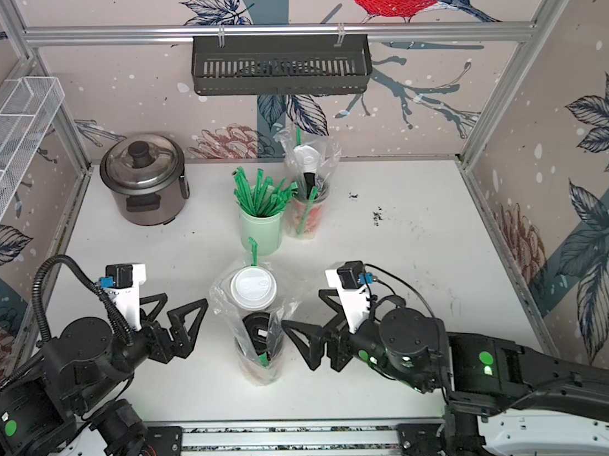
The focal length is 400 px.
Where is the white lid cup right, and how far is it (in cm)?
(309, 156), 99.6 cm
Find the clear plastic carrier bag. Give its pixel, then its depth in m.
(311, 158), 0.992 m
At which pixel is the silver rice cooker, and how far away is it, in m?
(146, 179), 0.944 m
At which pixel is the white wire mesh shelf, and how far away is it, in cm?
(26, 104), 93.1 cm
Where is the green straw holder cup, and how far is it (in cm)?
(266, 232), 92.4 cm
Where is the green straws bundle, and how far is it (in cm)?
(263, 198), 98.0 cm
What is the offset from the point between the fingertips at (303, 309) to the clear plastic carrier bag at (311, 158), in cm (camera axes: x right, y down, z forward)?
6.3, -27.3, 35.1
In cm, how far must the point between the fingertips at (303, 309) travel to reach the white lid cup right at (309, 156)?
45.5
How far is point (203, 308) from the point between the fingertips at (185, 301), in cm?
5.2
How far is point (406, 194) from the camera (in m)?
1.156
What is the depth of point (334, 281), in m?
0.551
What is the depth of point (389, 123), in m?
1.194
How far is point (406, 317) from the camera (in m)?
0.473
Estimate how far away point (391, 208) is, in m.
1.117
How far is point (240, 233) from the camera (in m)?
1.047
